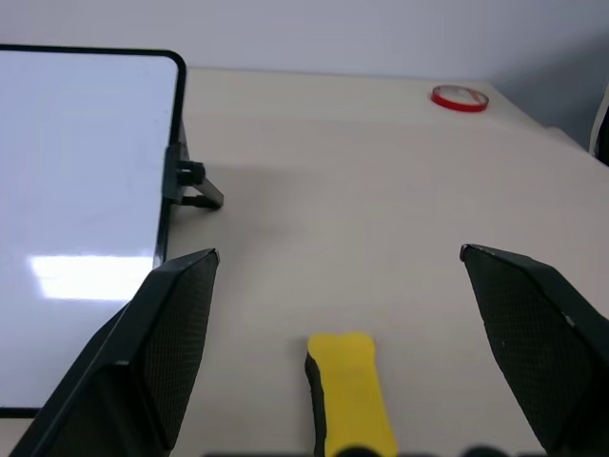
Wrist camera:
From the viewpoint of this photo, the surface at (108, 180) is 21.9 cm away.
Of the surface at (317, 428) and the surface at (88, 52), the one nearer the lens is the surface at (317, 428).
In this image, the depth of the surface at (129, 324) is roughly 6.4 cm.
